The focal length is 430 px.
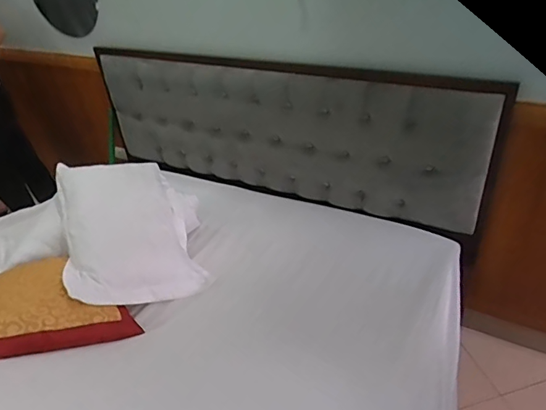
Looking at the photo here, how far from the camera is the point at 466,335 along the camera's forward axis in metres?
1.675

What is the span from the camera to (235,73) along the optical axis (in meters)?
1.609

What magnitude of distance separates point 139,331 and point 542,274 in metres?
1.283

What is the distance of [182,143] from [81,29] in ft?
2.848

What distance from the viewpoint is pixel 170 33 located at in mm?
1734

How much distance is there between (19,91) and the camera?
2.165m

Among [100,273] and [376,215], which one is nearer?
[100,273]

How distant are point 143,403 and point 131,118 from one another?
1.349 metres

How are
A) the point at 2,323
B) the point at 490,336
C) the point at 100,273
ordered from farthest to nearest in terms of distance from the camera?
the point at 490,336, the point at 100,273, the point at 2,323

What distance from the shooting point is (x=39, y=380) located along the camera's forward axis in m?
1.062

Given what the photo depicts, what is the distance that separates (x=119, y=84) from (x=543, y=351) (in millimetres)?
2016

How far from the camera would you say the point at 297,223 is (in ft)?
5.986

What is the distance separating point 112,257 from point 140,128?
848 millimetres

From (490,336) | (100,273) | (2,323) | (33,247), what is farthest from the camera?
(490,336)

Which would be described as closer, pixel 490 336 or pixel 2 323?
pixel 2 323

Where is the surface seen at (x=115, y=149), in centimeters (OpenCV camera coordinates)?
(-85.1, -29.8, 233.2)

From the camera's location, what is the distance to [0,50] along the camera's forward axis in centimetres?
203.0

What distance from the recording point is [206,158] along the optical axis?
6.430 feet

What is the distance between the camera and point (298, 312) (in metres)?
1.807

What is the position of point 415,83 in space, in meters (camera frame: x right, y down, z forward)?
(0.409, -0.349, 1.238)

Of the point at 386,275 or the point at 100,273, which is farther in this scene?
the point at 386,275

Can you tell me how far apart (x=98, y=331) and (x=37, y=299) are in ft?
0.609

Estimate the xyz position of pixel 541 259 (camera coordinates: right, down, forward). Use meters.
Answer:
(0.848, 0.170, 1.363)
